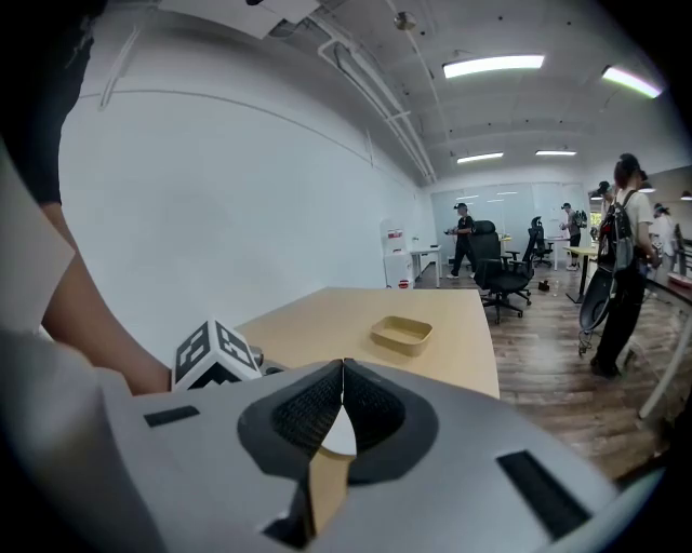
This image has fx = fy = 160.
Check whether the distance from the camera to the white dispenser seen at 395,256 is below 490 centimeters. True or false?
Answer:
True
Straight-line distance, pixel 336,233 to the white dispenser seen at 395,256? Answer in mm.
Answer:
965 millimeters
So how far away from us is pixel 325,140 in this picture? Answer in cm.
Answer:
120.8 centimeters
